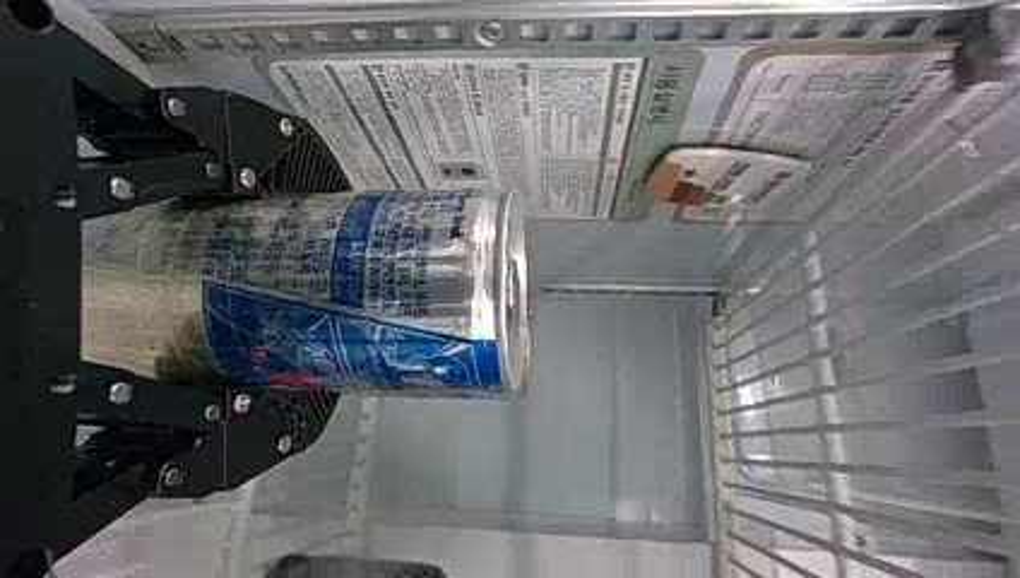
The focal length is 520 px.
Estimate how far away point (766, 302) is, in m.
0.325
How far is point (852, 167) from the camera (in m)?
0.226
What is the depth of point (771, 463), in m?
0.298
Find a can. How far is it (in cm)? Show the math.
Position in the image: (335, 292)
Edges: (306, 196), (306, 386)
Apparent size = 386 - 196 = 190 px
True size ≈ 5.0 cm
Depth = focal length × true size / apparent size = 520 × 5.0 / 190 = 13.7 cm
